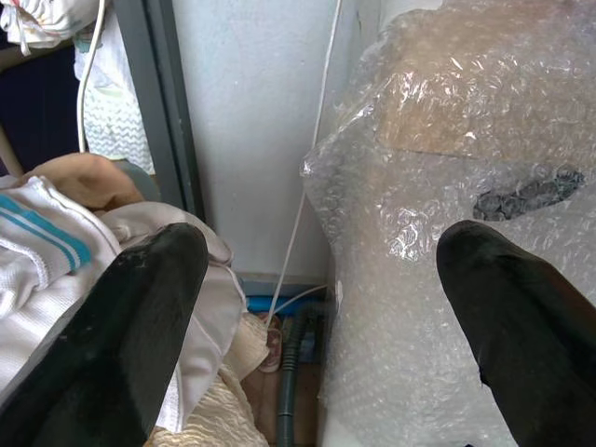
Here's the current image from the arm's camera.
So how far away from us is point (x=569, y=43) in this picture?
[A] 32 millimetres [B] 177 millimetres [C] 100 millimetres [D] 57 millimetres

B

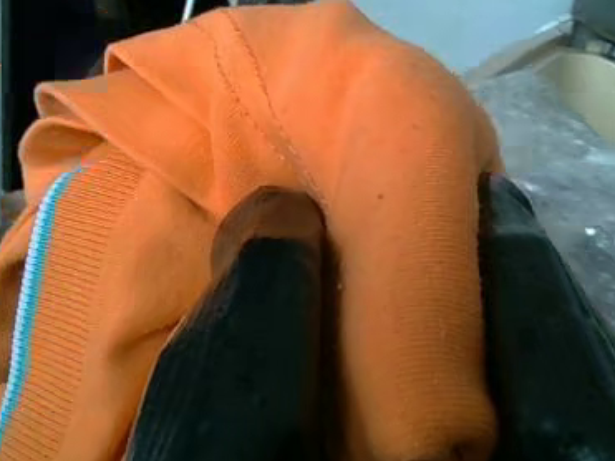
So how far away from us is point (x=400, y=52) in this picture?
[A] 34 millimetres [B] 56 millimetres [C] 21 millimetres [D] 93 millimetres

D

